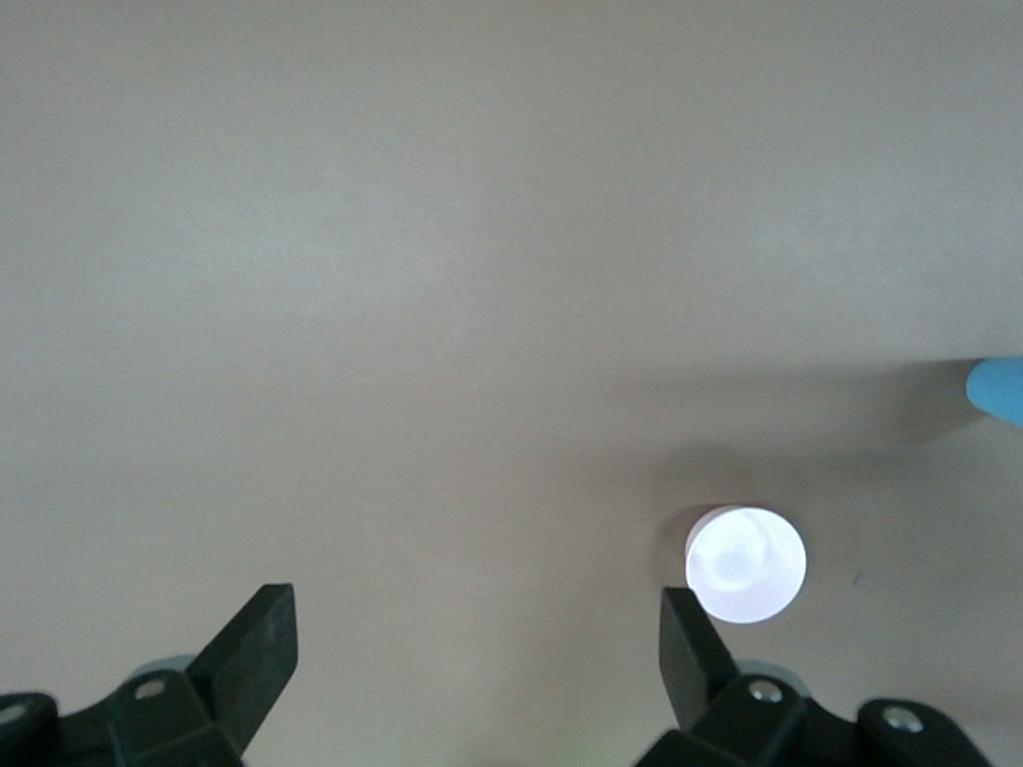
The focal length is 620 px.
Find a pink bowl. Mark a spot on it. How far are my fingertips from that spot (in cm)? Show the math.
Where the fingertips would meet: pixel (477, 624), depth ≈ 16.4 cm
Pink bowl: pixel (745, 563), depth ≈ 63.1 cm
Forward = object depth − fingertip depth = 63.1 − 16.4 = 46.7 cm
Right of the fingertips ≈ 24.5 cm
Down from the fingertips ≈ 11.5 cm
Distance = √(forward² + right² + down²) = √(46.7² + 24.5² + 11.5²) = 54.0 cm
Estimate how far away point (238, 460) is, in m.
0.628
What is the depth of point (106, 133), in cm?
58.1
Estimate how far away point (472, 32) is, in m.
0.568
